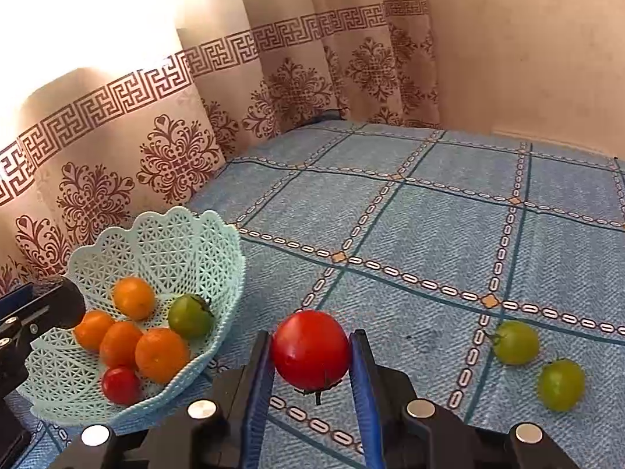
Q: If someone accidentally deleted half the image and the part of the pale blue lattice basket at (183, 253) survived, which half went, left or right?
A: Right
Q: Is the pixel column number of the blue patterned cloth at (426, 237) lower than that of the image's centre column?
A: No
